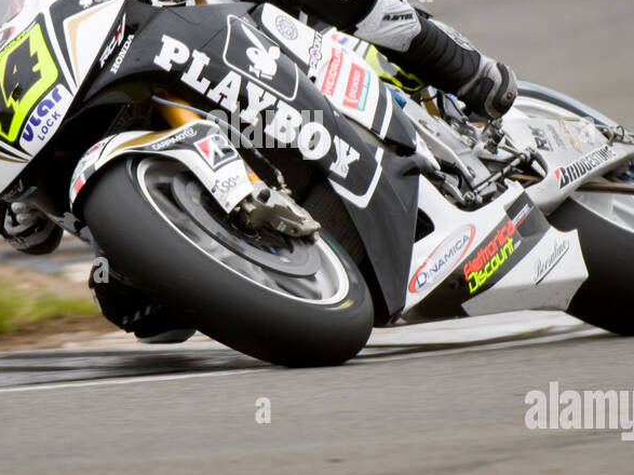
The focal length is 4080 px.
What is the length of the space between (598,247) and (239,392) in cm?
195

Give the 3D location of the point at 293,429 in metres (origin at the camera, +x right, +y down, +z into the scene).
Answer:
(-0.06, 0.47, 9.94)

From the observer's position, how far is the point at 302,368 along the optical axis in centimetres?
1136

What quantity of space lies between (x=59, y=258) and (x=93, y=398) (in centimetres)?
566

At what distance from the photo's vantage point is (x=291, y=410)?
33.9 feet

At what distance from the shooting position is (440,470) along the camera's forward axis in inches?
361

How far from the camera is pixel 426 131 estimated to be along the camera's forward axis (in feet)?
41.6

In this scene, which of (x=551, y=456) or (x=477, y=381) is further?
(x=477, y=381)

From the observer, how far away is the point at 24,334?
1432 cm

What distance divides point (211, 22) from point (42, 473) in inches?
106

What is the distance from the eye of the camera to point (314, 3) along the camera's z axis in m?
12.5

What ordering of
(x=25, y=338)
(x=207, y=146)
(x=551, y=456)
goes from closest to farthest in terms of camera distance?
(x=551, y=456)
(x=207, y=146)
(x=25, y=338)

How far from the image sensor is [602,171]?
12.9m

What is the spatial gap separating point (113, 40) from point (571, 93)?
1001 centimetres

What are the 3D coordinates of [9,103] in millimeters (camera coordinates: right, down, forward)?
(-850, -371, 11244)

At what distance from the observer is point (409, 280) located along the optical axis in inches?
464

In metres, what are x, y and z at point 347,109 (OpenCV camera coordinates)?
(0.09, -0.38, 12.12)

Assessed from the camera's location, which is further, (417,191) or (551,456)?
(417,191)

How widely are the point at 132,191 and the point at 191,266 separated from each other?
13.1 inches

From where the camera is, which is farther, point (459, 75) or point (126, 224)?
point (459, 75)

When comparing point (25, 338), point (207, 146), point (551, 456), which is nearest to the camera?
point (551, 456)

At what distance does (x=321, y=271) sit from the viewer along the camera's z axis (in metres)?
11.2

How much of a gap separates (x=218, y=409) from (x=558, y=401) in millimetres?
896
